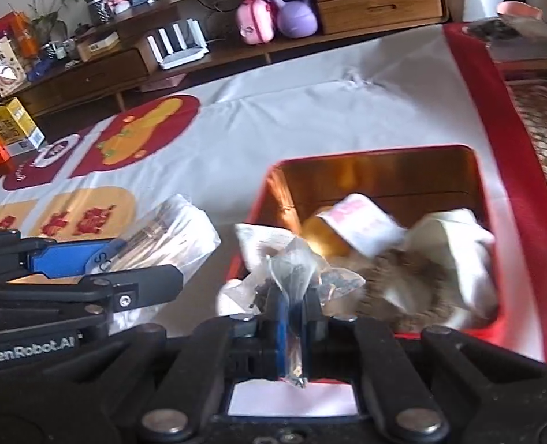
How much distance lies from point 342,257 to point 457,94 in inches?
10.91

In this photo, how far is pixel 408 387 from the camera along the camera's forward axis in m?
0.070

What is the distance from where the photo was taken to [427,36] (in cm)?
50.7

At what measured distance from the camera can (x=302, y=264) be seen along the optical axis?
0.506 feet

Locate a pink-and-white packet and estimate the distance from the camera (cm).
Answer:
(361, 225), 29.8 cm

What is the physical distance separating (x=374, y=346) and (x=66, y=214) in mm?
557

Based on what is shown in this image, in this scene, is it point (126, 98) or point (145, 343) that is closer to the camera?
point (145, 343)

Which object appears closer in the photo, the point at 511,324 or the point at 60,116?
the point at 511,324

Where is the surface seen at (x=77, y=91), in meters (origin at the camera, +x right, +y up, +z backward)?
(-1.014, 0.650, -1.972)

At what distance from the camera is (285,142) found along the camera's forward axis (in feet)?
1.686

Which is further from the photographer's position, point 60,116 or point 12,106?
point 60,116

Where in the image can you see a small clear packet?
[303,271]

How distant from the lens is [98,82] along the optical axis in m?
1.917

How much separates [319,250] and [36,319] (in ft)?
0.688

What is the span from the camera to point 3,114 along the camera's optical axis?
196.4 cm

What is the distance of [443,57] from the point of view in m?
0.469

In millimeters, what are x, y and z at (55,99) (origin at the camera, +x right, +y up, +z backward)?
(-1180, 638, -2032)

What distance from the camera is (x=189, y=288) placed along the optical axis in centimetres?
38.0

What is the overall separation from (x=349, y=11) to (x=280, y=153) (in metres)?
1.294
